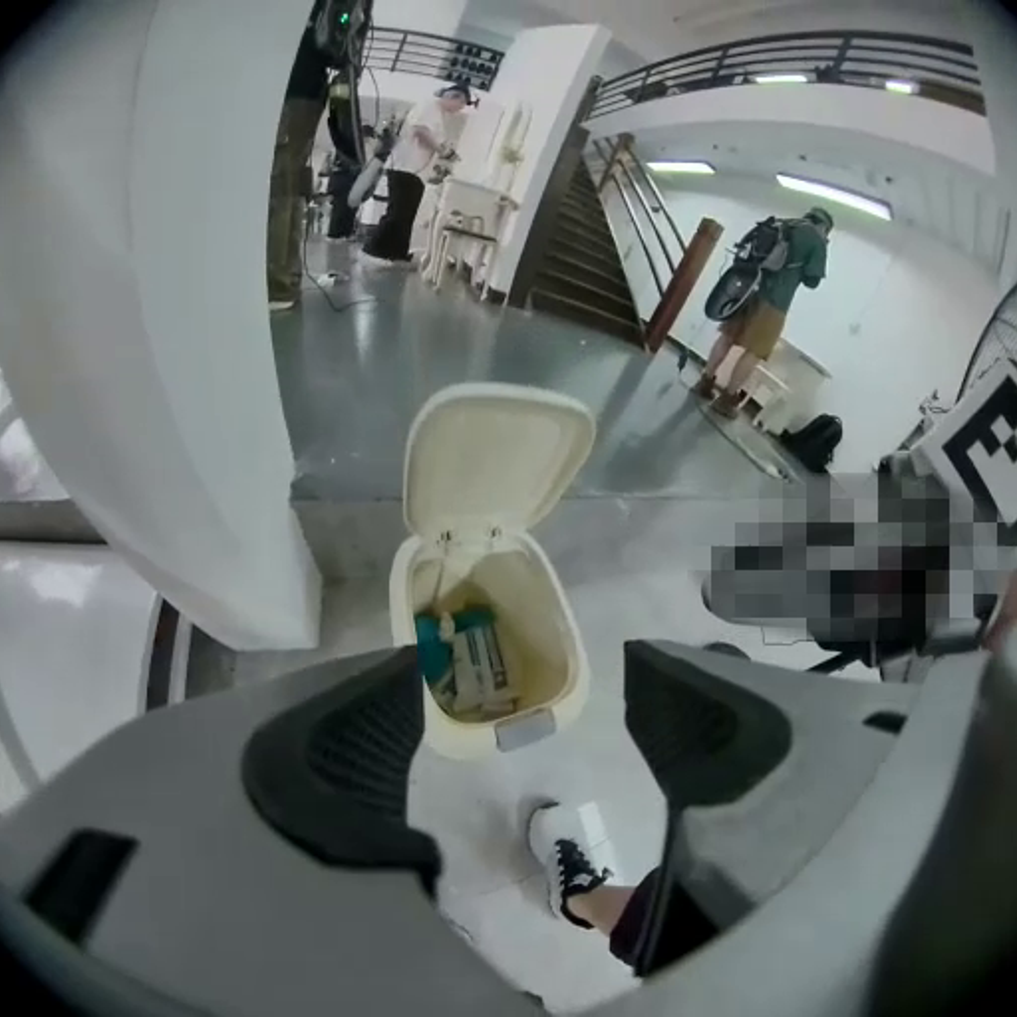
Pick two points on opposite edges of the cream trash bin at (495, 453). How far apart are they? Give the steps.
Actual size ≈ 21.7 cm
Edges: (392, 569), (555, 572)
Size in pixels = √((555 − 392)² + (572 − 569)²) = 163 px
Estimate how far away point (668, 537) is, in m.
1.07
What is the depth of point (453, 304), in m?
1.64
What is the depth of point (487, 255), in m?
1.85
